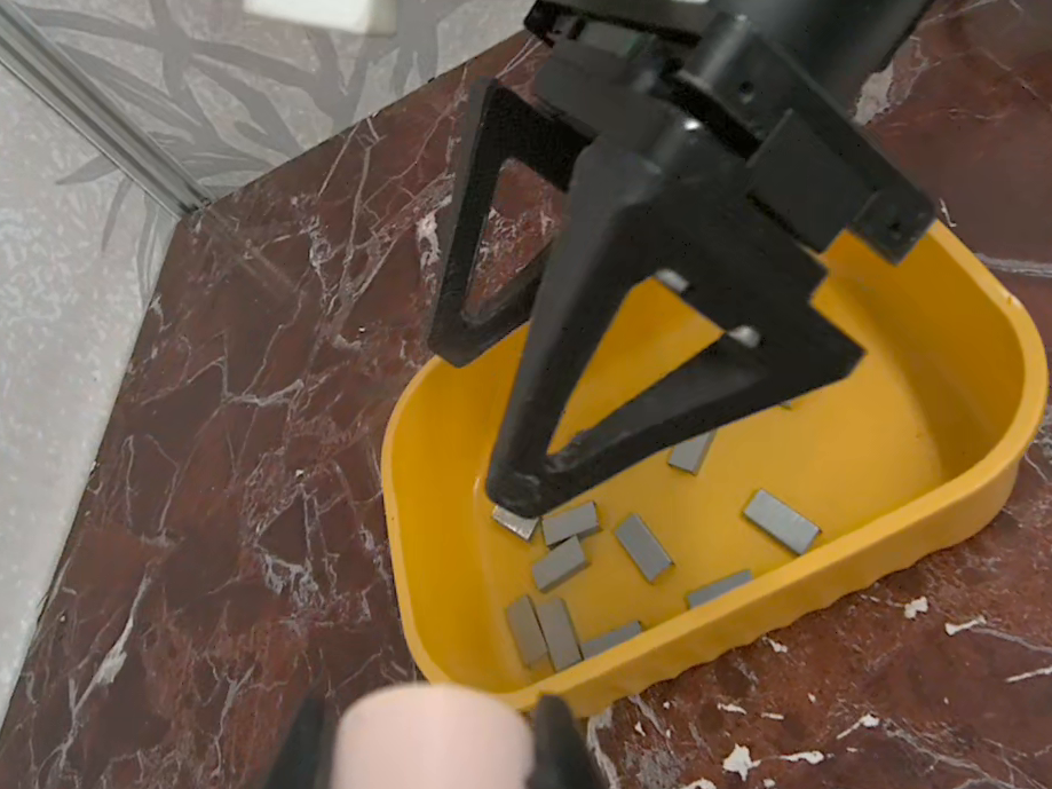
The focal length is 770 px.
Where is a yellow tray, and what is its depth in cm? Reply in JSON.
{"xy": [890, 455], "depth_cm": 30.5}
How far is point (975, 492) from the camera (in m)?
0.230
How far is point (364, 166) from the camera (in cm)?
66.7
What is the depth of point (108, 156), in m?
0.821
